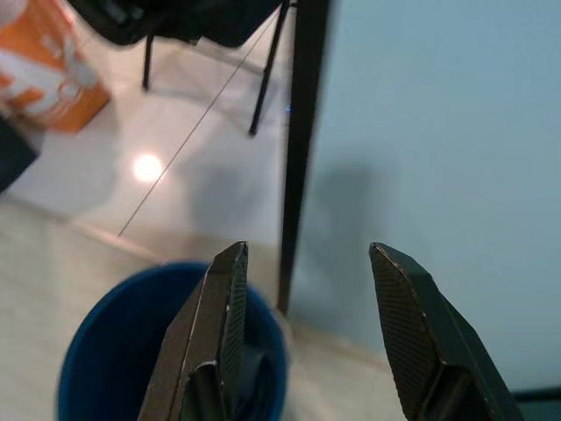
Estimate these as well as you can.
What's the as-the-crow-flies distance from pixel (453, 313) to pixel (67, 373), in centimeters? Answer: That's roughly 52.2 centimeters.
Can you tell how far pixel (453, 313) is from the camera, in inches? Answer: It's roughly 3.0 inches from the lens.
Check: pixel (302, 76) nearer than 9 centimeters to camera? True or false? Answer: false
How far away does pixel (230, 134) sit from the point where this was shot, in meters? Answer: Close to 1.056 meters.
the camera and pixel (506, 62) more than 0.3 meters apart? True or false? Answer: false
